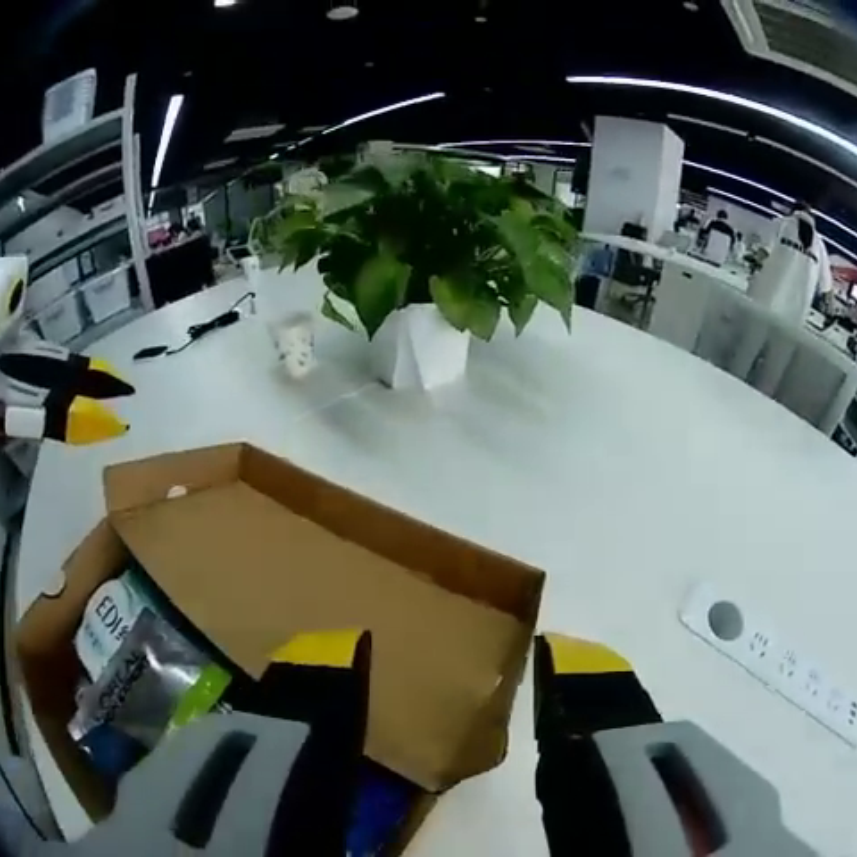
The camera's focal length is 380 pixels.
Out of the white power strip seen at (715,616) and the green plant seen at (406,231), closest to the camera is the white power strip.
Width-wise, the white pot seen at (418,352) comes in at 13 centimeters.
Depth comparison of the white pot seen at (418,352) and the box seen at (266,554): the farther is the white pot.
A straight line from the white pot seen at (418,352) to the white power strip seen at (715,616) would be 43 centimeters long.
